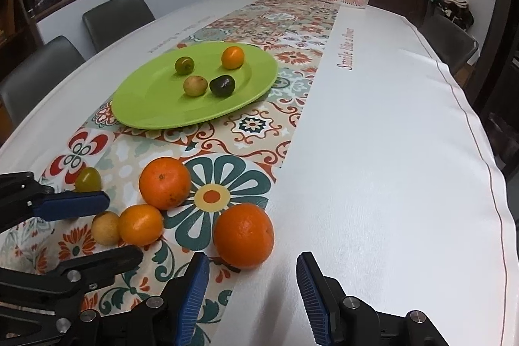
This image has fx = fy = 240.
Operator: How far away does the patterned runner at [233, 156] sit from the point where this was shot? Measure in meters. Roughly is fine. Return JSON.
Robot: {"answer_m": 0.21}
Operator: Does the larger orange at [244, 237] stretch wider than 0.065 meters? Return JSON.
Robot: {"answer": false}
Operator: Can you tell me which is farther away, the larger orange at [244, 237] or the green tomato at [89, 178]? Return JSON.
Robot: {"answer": "green tomato"}
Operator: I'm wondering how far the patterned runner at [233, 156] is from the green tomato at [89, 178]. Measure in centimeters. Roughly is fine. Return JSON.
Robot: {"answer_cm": 14}
